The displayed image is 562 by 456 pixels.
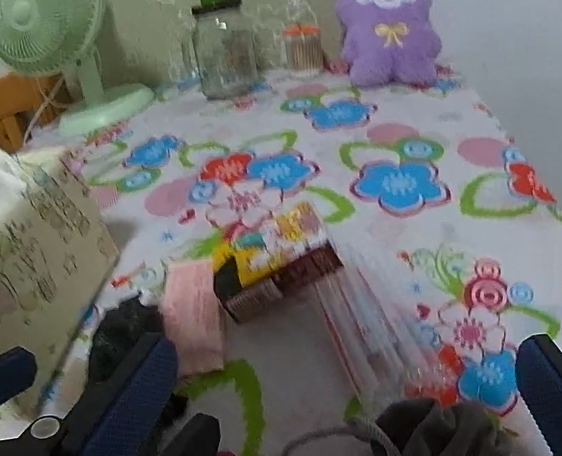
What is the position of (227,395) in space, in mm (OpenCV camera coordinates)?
(-30, 86, 207)

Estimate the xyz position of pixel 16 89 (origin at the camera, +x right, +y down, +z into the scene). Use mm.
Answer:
(-556, -273, 718)

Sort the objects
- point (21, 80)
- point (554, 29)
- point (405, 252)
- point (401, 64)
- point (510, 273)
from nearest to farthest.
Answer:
point (510, 273), point (405, 252), point (401, 64), point (554, 29), point (21, 80)

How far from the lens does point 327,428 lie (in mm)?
180

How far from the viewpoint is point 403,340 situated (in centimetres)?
20.8

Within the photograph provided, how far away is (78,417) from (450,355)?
181 mm

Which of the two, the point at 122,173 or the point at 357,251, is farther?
the point at 122,173

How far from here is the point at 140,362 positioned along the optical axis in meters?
0.100

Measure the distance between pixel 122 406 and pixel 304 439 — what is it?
0.117 m

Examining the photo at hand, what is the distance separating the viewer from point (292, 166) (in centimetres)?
39.1

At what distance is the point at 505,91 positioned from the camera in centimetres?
65.2

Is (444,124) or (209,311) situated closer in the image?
(209,311)

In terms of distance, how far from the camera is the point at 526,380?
9.6 cm

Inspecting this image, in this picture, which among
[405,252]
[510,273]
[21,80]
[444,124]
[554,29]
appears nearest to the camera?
[510,273]

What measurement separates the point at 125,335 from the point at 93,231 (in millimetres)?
111

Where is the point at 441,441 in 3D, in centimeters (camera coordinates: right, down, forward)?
(5.7, 8.0, 13.5)

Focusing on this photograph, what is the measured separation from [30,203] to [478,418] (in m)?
0.256

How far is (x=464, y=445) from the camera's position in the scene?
0.426 ft

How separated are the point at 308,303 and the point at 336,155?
7.36 inches

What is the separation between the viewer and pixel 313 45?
1.920ft

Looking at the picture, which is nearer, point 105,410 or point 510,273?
point 105,410

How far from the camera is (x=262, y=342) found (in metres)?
0.233

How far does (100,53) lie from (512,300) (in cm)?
77.8
